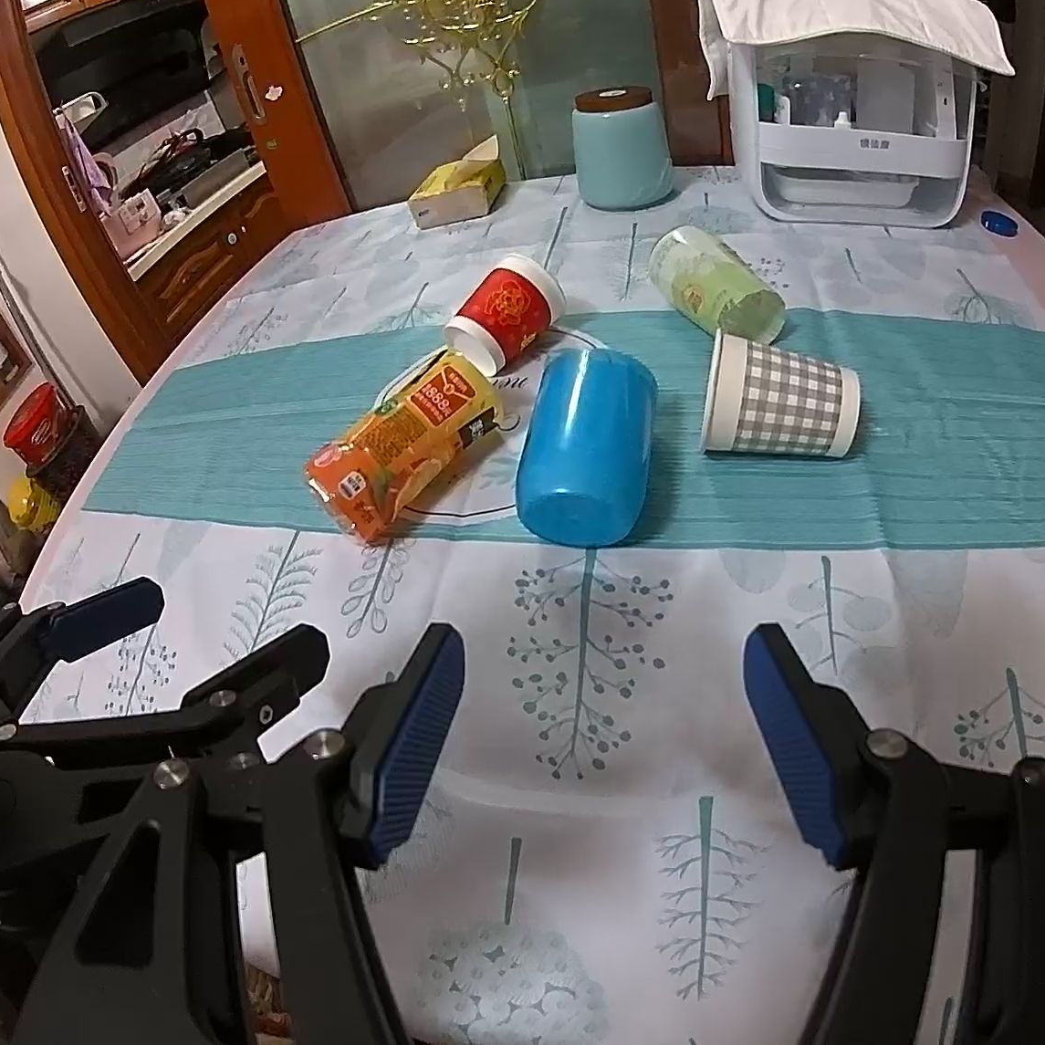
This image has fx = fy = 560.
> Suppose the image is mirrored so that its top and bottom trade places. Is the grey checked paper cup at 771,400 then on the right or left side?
Right.
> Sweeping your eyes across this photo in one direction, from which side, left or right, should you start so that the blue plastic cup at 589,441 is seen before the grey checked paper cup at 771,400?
Left.
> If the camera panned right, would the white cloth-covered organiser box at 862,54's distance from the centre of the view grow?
No.
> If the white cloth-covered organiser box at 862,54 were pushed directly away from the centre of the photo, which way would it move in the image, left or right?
Right.
